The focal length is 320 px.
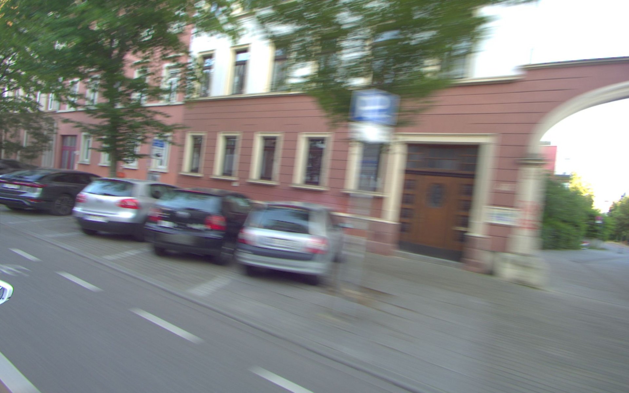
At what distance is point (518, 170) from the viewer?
8442 mm

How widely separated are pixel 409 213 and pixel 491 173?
2507 millimetres

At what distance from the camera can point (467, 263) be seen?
8865 mm

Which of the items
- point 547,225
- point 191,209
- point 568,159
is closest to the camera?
point 191,209

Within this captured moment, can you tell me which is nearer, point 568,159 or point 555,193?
point 555,193

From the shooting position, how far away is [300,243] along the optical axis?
5496mm

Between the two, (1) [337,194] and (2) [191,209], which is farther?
(1) [337,194]

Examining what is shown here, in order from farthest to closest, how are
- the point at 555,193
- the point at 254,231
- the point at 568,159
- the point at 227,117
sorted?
the point at 568,159 → the point at 555,193 → the point at 227,117 → the point at 254,231

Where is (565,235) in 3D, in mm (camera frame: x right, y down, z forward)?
(18085, 2090, 23427)

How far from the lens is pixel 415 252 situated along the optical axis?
32.5 feet

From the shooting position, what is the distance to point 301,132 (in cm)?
1197

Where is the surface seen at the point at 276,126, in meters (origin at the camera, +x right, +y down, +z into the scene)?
(-1.51, -2.95, 12.58)

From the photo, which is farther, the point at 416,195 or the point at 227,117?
the point at 227,117

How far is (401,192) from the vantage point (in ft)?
33.7

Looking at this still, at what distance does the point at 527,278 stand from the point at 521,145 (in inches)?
130

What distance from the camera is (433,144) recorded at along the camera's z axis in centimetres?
969

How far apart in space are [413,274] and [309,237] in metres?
3.64

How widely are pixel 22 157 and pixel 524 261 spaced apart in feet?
108

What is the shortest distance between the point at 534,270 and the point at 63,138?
90.5 ft

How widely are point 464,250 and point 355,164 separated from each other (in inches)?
166

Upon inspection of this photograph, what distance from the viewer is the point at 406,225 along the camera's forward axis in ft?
33.2

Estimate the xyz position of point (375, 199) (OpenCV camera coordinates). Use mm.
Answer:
(1921, -191, 10385)

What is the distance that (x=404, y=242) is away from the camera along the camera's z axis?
33.2 feet
